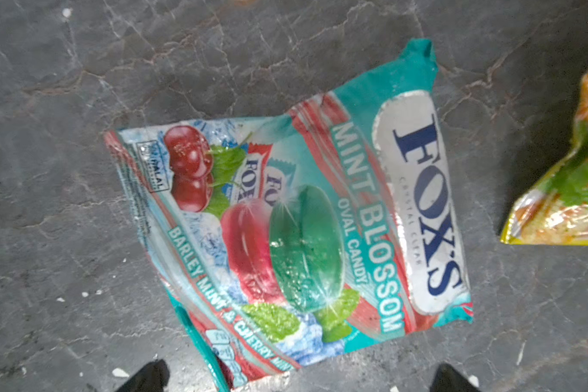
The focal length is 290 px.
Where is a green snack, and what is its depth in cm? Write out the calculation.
Position in the image: (306, 243)
Opposite edges: (297, 190), (315, 311)
Apparent size = √((315 - 297)² + (311 - 190)²) = 122 px
True size ≈ 4.8 cm
Depth = focal length · true size / apparent size = 290 · 4.8 / 122 = 11.4 cm
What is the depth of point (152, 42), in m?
0.14
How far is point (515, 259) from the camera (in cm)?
16.7
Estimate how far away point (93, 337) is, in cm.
16.1
